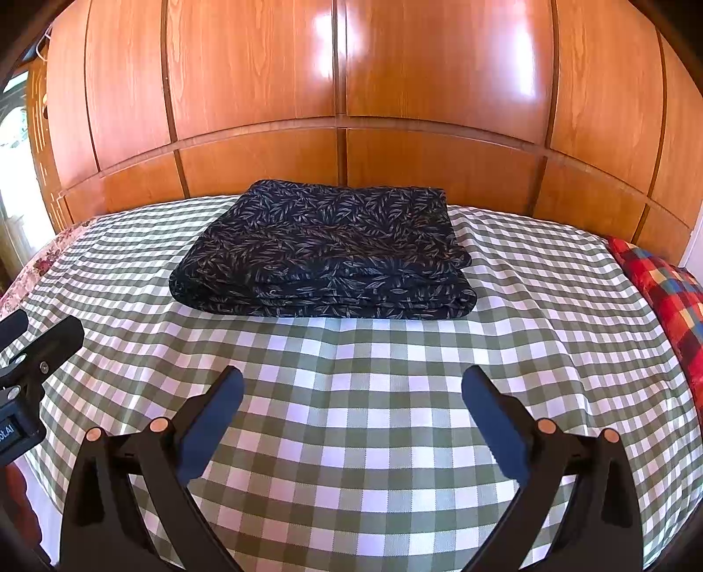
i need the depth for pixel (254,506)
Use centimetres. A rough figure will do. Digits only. 13
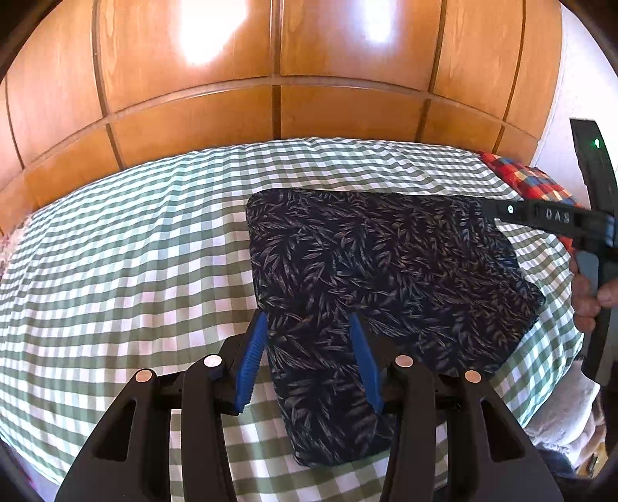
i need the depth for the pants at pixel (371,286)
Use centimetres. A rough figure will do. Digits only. 17
